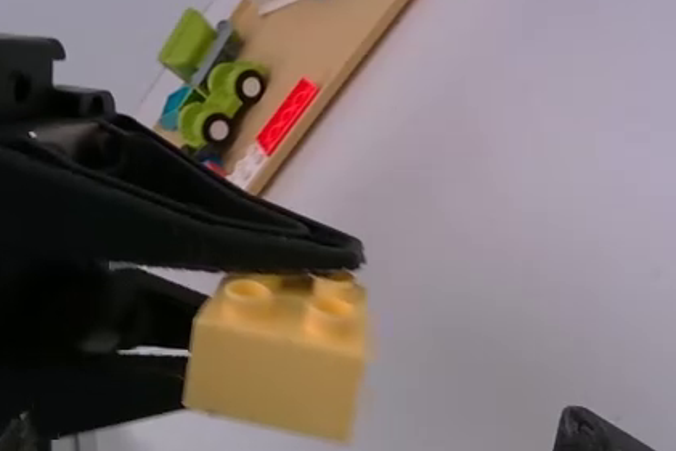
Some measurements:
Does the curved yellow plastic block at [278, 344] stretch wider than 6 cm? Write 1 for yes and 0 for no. 0
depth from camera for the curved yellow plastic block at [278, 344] Its depth is about 0.12 m.
